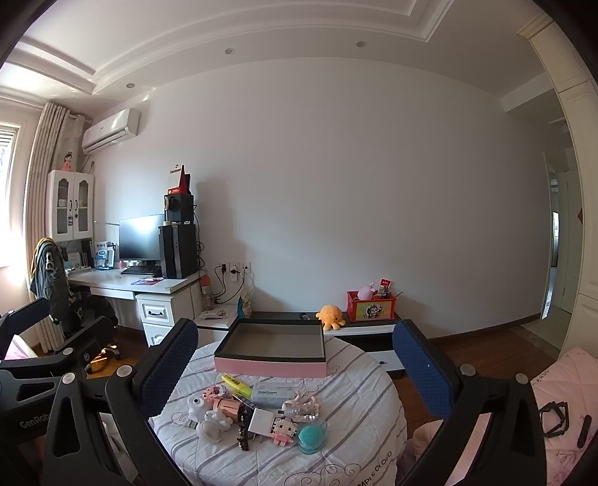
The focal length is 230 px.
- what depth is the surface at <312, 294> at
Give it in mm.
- 1745 mm
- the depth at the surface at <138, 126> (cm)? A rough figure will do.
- 172 cm
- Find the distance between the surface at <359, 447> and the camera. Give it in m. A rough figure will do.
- 0.27 m
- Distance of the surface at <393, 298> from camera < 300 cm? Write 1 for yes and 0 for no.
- 1
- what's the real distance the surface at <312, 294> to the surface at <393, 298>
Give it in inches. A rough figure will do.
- 24 in
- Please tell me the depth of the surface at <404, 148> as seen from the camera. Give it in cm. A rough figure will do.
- 167 cm
